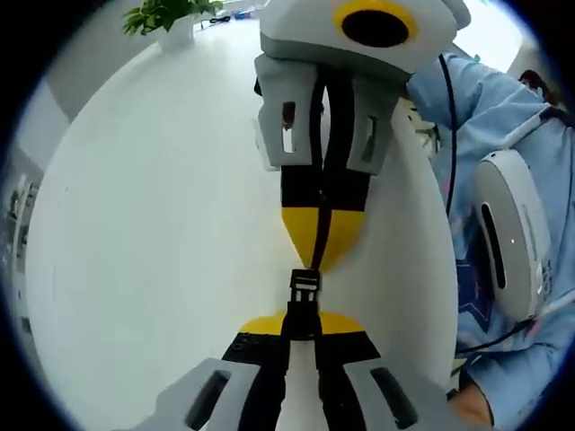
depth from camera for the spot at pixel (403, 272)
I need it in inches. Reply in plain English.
From the viewpoint of this photo, the spot at pixel (403, 272) is 5.7 in away.
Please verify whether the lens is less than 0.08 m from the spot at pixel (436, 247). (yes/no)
no
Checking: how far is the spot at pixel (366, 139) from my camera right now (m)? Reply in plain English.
The distance between the lens and the spot at pixel (366, 139) is 0.100 m.
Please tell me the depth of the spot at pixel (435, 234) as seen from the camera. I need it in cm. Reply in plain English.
The spot at pixel (435, 234) appears at a camera distance of 15.7 cm.
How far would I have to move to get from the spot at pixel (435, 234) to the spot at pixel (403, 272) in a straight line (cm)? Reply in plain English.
The 3D distance between the spot at pixel (435, 234) and the spot at pixel (403, 272) comes to 5.9 cm.
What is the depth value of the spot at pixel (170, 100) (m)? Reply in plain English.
Seen from the camera, the spot at pixel (170, 100) lies at a depth of 0.210 m.
